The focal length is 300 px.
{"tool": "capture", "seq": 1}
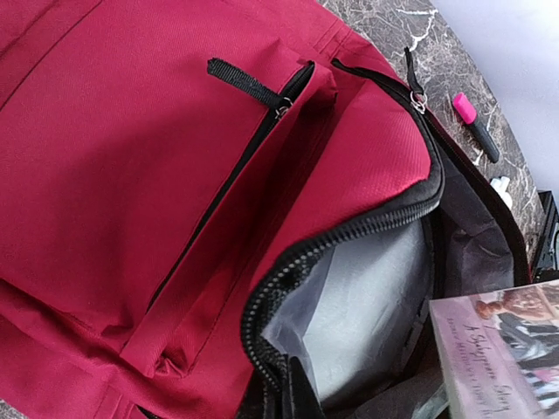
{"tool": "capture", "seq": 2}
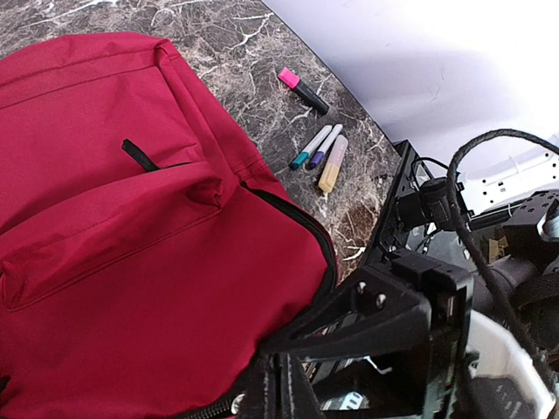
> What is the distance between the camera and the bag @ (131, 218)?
roughly 22.6 cm
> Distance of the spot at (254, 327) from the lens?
roughly 20.7 cm
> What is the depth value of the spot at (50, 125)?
roughly 22.0 cm
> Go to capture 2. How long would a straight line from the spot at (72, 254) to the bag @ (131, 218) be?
roughly 5.8 cm
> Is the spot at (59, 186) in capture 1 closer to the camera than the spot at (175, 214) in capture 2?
yes
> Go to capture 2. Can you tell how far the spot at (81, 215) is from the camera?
roughly 19.6 cm
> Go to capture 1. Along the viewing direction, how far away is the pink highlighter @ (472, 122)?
roughly 30.3 cm
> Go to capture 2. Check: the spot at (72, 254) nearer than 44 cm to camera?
yes
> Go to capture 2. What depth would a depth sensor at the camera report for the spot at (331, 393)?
roughly 15.7 cm
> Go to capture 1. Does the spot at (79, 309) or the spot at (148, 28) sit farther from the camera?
the spot at (148, 28)
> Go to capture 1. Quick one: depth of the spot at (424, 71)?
roughly 29.9 cm
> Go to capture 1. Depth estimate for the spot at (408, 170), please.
roughly 10.3 cm
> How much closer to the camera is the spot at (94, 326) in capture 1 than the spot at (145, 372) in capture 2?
5.1 cm
